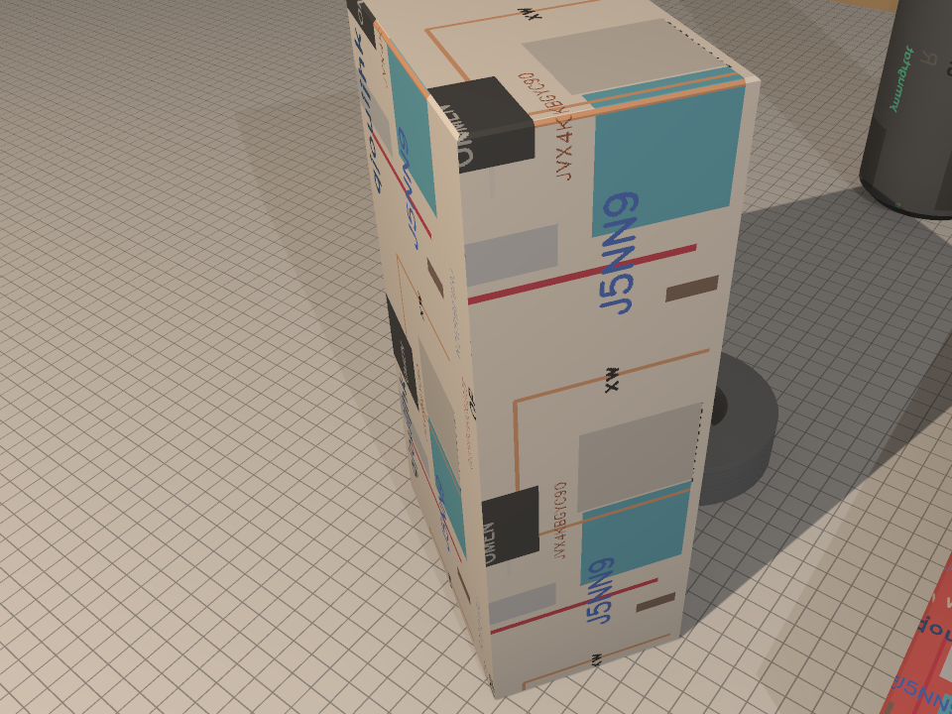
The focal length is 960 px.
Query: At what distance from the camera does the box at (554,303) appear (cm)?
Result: Roughly 19.8 centimetres from the viewpoint.
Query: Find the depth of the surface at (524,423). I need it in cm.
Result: The surface at (524,423) sits about 21.6 centimetres away.
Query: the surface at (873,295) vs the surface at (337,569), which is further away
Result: The surface at (873,295) is the farther one.
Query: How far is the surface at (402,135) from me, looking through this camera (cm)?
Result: 21.3 centimetres or so.
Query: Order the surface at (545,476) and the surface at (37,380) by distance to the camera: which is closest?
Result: The surface at (545,476) is the nearer one.
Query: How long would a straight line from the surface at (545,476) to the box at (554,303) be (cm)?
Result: Close to 5.1 centimetres.
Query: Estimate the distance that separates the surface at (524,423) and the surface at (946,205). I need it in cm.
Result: Best guess: 33.3 centimetres.
